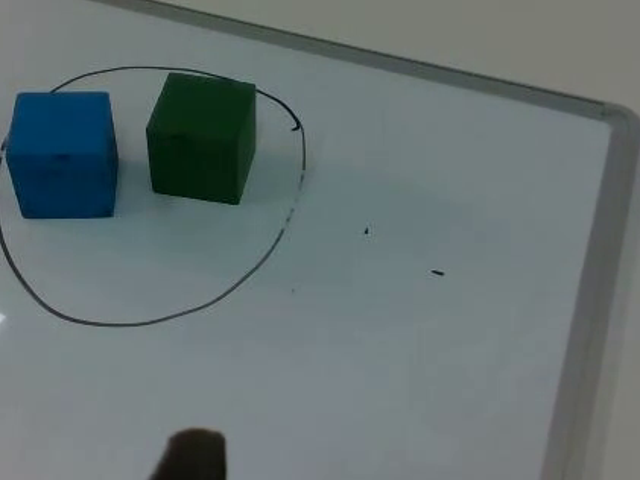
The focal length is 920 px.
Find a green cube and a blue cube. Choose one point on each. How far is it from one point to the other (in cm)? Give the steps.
Green cube: pixel (201, 138), depth ~ 47.4 cm
Blue cube: pixel (66, 154), depth ~ 46.4 cm
Difference across the image ~ 6.8 cm
Depth difference = 47.4 - 46.4 = 1.0 cm
Distance = sqrt(difference across the image**2 + depth difference**2) = sqrt(6.8**2 + 1.0**2) = 6.9 cm
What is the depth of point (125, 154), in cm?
53.9
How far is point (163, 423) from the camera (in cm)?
42.0
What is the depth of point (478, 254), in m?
0.48
